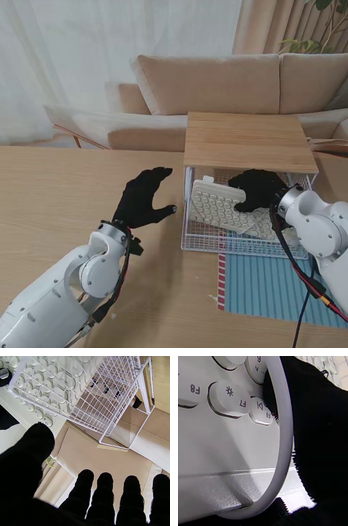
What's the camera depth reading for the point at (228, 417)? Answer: 0.081 m
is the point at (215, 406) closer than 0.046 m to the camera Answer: no
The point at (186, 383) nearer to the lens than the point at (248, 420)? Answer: yes
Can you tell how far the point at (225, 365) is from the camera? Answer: 0.082 m
